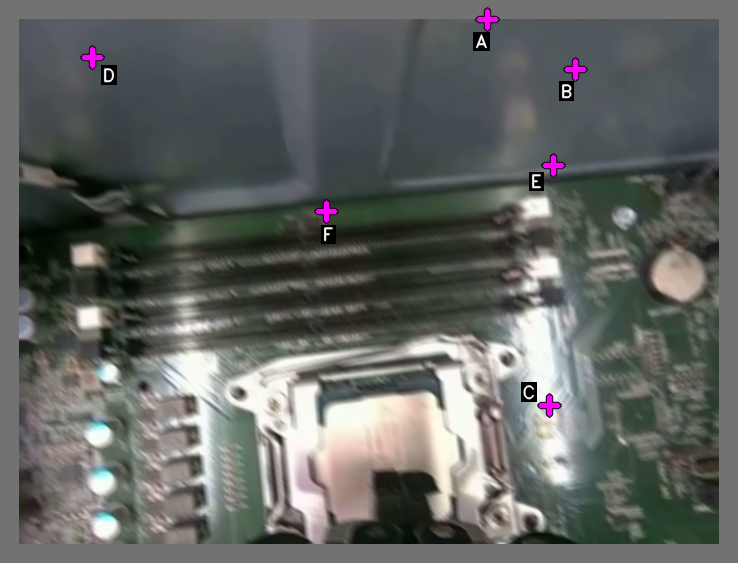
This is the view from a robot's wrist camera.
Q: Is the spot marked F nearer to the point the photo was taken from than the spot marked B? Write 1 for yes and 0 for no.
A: 0
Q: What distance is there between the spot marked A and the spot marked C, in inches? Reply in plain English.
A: Roughly 5.3in in a straight line.
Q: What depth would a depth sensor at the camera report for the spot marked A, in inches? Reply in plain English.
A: Close to 3.9in.
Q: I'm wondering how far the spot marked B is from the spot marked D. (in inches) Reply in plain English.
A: My estimate is 4.0in.
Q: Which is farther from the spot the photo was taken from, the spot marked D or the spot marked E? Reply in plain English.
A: The spot marked E, by depth.
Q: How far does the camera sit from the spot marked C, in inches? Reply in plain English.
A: It's 7.4in away.
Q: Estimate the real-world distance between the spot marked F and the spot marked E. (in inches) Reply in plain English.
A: I'd say 3.2in.
